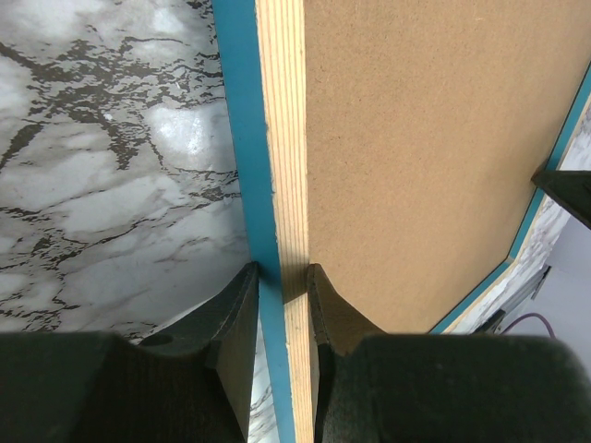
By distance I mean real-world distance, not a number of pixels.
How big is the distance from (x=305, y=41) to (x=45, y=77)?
0.071 m

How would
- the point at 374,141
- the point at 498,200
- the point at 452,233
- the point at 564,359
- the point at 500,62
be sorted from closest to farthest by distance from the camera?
1. the point at 564,359
2. the point at 374,141
3. the point at 500,62
4. the point at 452,233
5. the point at 498,200

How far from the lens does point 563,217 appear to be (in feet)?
2.020

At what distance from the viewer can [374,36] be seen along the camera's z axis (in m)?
0.130

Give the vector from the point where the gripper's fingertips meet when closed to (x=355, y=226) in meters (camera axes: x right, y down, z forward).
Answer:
(0.035, -0.019, 0.030)

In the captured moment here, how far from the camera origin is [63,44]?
0.078 meters

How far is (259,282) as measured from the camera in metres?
0.150

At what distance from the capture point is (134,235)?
0.362 feet

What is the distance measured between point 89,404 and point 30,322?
87 millimetres

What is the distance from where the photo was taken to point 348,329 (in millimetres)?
81

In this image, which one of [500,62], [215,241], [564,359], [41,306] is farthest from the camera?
[500,62]

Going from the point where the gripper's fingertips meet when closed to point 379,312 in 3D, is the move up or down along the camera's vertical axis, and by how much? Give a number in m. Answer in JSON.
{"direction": "down", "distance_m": 0.040}

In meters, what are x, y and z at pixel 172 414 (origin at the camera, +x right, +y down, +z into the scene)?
(-0.020, 0.029, 0.056)

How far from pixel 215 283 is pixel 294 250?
0.112 ft

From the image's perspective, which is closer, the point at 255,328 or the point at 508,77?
the point at 255,328

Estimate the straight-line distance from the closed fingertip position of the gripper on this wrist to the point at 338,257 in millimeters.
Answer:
41

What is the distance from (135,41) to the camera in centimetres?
8.6

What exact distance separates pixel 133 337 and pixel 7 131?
0.257 feet

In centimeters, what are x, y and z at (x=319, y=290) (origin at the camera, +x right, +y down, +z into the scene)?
(0.7, 2.0, 11.1)

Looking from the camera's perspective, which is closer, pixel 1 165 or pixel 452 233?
pixel 1 165

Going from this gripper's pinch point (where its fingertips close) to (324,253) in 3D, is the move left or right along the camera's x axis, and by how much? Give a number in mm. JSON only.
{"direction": "right", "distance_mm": 19}

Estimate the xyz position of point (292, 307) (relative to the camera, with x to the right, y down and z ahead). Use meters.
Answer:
(-0.003, 0.035, 0.153)

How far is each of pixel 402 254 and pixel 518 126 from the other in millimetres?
135

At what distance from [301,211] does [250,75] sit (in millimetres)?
50

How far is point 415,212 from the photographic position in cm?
21.5

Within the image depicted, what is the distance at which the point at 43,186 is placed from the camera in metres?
0.088

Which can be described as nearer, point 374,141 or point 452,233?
point 374,141
